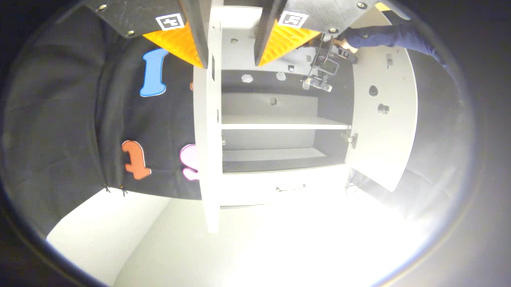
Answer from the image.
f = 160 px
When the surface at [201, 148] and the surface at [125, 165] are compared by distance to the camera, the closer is the surface at [201, 148].
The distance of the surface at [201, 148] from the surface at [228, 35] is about 667 mm.
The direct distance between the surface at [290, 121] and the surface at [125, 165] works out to 916 mm.
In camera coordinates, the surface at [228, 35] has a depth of 524 mm.
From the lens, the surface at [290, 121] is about 538 mm away.
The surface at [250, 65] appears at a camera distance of 599 mm.
